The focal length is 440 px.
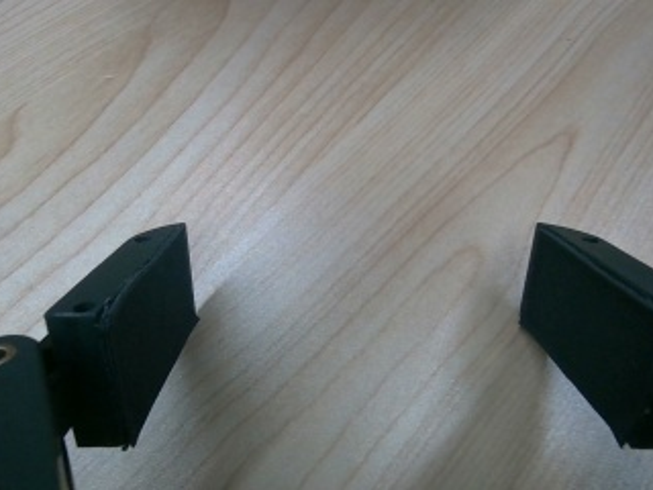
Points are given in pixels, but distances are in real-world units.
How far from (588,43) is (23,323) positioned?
7.54 inches

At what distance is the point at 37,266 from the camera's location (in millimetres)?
116

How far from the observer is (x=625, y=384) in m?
0.070

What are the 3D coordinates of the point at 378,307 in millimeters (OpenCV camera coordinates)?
(13, 15, 109)

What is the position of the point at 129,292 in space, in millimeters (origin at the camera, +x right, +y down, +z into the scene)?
(-30, 7, 67)

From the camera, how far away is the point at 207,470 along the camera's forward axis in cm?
9.3

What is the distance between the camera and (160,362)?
78mm

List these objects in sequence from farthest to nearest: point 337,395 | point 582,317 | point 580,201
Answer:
1. point 580,201
2. point 337,395
3. point 582,317

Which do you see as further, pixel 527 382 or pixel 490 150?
pixel 490 150

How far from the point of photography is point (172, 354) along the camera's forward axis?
8.4 centimetres

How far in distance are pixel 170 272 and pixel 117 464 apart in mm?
47

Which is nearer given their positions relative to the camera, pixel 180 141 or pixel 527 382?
pixel 527 382

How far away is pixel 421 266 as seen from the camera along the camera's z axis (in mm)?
114

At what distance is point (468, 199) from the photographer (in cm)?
12.3

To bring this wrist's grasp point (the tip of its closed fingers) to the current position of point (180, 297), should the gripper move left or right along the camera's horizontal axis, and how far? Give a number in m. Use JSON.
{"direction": "left", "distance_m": 0.037}

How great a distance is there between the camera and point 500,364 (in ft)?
0.337

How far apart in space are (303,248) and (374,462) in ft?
0.176

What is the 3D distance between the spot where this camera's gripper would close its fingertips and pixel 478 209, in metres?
0.038

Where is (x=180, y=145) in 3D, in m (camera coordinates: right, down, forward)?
(-0.044, -0.030, 0.133)

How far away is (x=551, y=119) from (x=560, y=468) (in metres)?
0.098

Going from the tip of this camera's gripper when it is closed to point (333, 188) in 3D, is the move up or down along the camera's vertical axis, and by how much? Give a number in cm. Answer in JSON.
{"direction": "up", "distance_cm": 2.3}

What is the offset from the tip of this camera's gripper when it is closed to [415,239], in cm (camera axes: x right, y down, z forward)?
(1.5, -0.9, 0.4)

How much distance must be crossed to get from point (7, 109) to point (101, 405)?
123mm

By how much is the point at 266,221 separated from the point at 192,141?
37 mm

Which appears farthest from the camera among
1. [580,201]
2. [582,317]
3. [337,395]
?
[580,201]

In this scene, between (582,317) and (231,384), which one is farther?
(231,384)

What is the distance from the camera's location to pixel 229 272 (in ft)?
0.375
